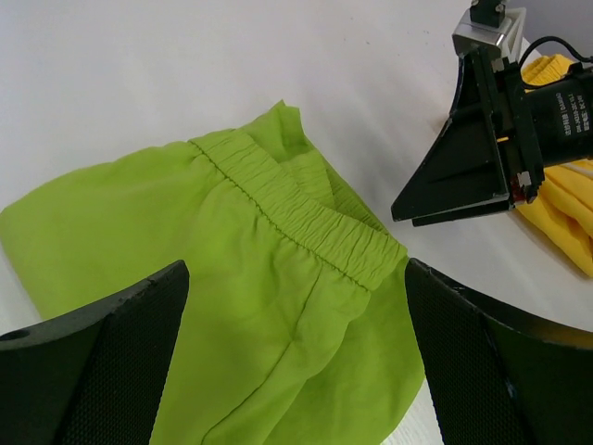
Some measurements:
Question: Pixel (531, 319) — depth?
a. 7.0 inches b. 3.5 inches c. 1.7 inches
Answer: b. 3.5 inches

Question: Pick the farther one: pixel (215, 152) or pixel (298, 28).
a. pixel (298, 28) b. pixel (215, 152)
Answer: a. pixel (298, 28)

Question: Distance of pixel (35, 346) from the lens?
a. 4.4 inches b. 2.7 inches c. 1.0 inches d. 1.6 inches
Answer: b. 2.7 inches

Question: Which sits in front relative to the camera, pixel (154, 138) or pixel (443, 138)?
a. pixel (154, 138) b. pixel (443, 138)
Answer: b. pixel (443, 138)

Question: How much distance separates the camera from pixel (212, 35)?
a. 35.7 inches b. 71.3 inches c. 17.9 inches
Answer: c. 17.9 inches

